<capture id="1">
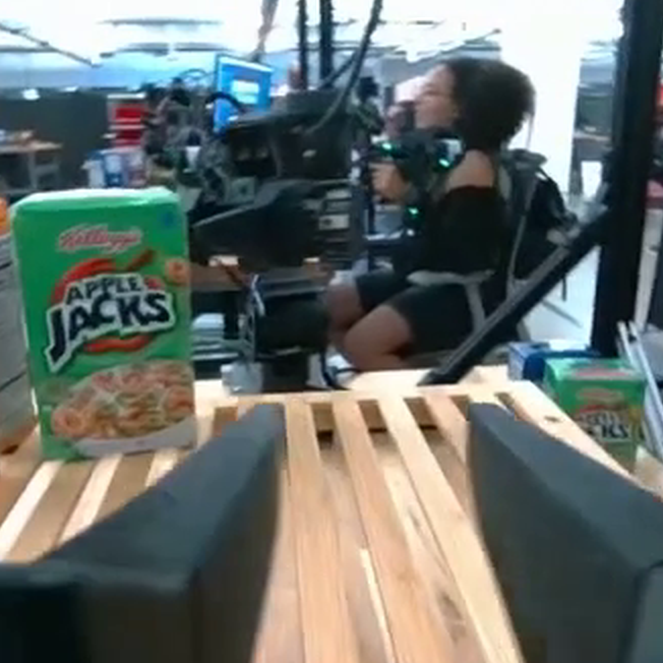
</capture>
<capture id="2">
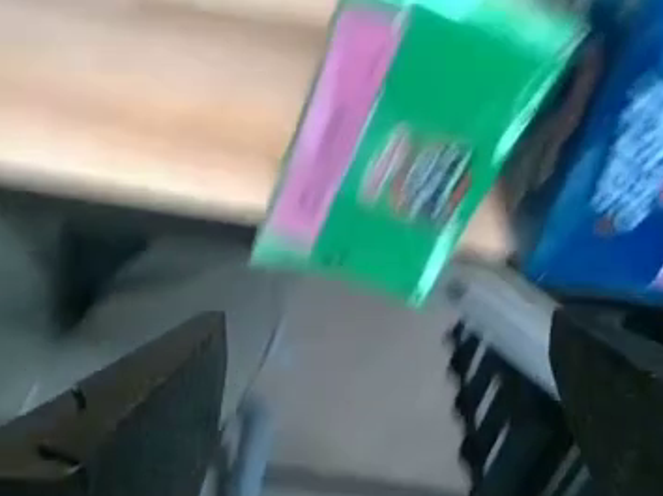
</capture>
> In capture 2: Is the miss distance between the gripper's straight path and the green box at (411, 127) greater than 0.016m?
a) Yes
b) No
a)
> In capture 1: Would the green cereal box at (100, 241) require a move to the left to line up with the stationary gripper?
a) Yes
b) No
b)
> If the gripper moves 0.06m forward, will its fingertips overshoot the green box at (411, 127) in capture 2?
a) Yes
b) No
a)
